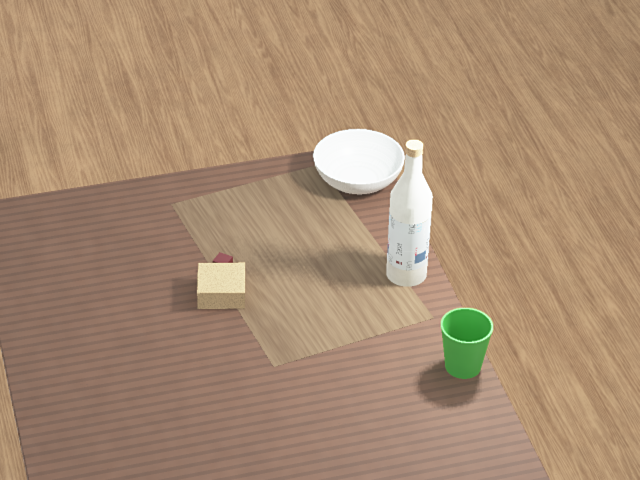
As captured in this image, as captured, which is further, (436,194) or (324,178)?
(436,194)

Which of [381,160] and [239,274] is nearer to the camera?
[239,274]

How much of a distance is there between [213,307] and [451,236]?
59.61 inches

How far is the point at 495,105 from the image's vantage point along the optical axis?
5.10 m

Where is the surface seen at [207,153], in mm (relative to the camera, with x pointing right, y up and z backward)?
(-313, 240, -4900)

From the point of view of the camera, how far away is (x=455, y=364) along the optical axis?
308.1cm

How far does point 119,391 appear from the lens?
3.06 m

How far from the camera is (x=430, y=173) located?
484.6cm

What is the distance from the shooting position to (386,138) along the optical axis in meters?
3.55

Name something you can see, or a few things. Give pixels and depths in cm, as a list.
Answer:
- bowl (358, 160): 357.3 cm
- box (221, 286): 322.1 cm

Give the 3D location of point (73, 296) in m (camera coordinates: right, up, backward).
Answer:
(-0.455, -0.104, -3.254)

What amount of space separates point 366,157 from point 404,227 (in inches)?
15.89

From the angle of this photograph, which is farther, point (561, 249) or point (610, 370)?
point (561, 249)

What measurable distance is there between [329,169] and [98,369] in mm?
702

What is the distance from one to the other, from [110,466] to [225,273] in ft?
1.58

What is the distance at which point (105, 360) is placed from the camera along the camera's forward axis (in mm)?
3125

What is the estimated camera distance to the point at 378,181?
135.32 inches

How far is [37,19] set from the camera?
17.754 feet
